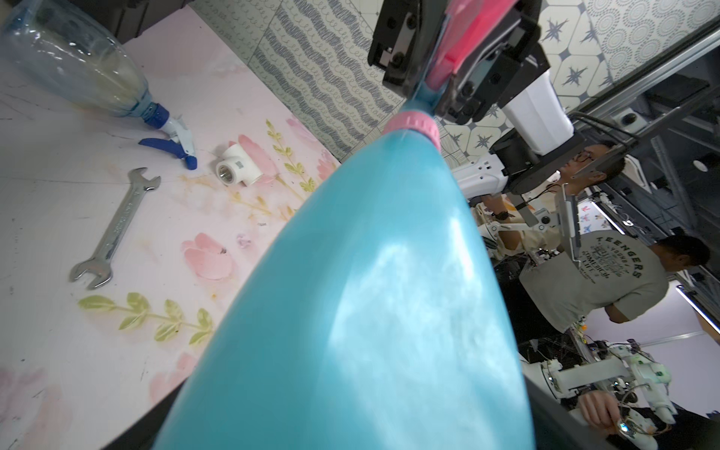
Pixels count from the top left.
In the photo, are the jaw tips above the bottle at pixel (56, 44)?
No.

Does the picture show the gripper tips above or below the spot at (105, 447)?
In the picture, the gripper tips are above the spot at (105, 447).

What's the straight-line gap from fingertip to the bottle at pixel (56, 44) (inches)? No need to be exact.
Approximately 16 in.

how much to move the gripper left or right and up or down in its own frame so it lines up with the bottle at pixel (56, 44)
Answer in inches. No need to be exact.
Shift 12 in to the left and 5 in up.

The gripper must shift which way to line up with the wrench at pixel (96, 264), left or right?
My answer: left.

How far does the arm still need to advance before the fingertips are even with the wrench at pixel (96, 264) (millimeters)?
141 mm along the approach axis.

